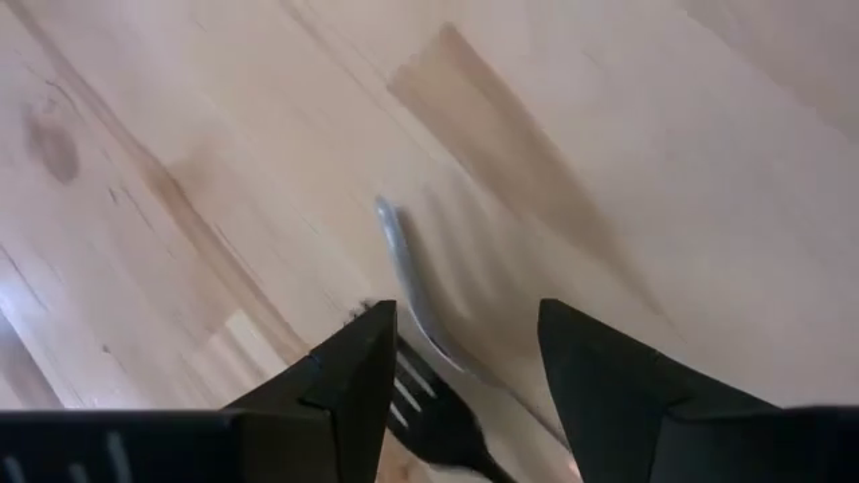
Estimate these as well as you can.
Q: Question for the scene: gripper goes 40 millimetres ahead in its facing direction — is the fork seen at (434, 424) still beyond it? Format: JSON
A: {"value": false}
